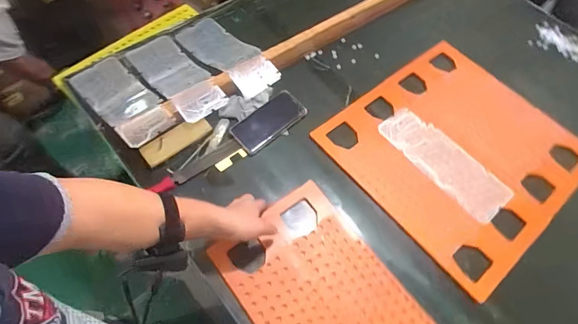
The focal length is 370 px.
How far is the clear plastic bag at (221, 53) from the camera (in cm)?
85.2
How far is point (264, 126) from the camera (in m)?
0.77
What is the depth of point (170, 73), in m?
0.78
